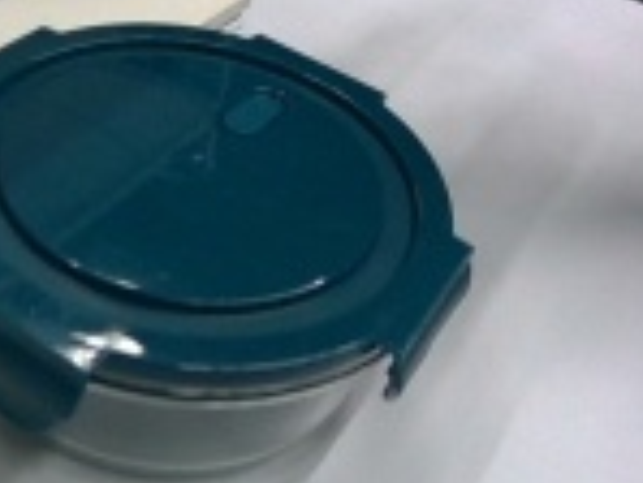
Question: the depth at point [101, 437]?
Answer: 9.0 inches.

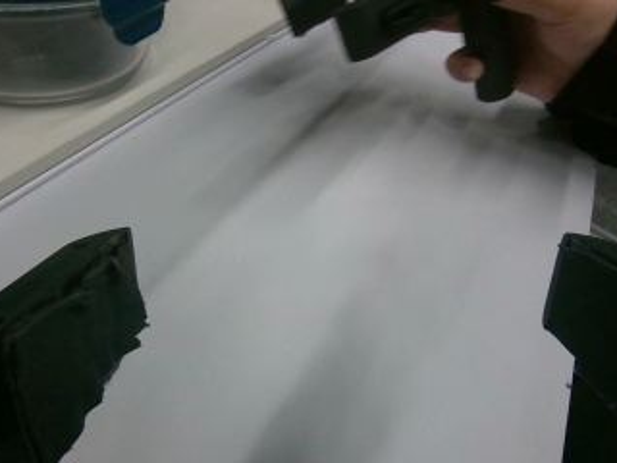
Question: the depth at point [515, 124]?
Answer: 13.2 inches.

